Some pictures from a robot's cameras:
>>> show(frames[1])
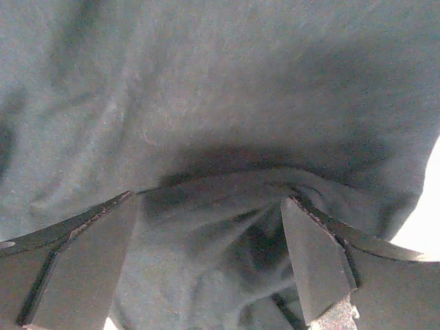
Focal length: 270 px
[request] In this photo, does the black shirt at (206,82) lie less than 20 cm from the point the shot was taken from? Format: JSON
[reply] {"answer": true}
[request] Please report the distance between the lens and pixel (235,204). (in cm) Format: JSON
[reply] {"answer_cm": 16.1}
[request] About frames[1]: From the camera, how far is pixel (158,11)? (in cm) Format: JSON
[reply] {"answer_cm": 13.1}
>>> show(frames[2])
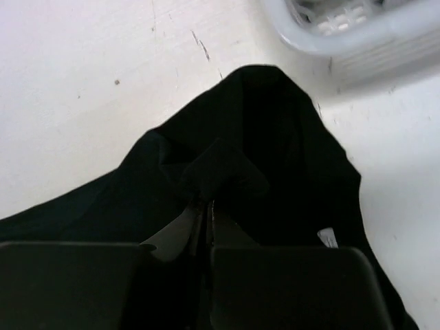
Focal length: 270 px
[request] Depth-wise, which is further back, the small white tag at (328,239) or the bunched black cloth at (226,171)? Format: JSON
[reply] {"answer": "small white tag"}
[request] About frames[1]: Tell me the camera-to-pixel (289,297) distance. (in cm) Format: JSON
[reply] {"answer_cm": 18.3}
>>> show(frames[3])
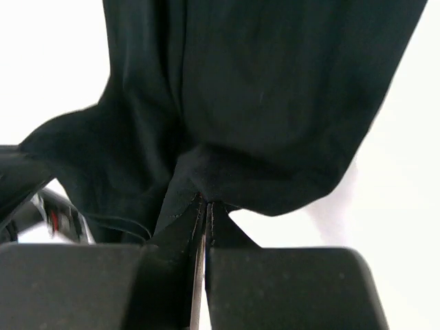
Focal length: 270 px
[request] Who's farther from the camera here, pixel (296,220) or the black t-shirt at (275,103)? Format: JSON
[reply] {"answer": "pixel (296,220)"}
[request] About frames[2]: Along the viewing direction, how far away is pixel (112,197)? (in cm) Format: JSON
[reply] {"answer_cm": 29.5}
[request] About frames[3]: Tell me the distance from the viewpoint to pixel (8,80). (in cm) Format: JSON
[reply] {"answer_cm": 40.1}
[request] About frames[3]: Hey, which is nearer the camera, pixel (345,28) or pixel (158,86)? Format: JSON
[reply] {"answer": "pixel (345,28)"}
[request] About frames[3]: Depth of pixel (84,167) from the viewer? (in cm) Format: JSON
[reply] {"answer_cm": 20.6}
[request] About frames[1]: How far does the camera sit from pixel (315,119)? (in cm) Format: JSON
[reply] {"answer_cm": 14.2}
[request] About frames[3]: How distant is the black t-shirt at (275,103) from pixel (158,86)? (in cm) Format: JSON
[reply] {"answer_cm": 10.9}
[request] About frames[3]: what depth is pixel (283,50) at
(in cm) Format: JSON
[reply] {"answer_cm": 16.7}
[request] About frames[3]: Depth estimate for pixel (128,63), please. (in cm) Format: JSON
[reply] {"answer_cm": 24.1}
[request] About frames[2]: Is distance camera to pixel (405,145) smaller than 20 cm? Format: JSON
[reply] {"answer": false}
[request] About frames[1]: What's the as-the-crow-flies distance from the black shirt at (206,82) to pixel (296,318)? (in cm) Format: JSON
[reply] {"answer_cm": 16.6}
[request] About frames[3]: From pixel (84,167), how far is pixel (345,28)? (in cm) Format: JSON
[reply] {"answer_cm": 19.8}
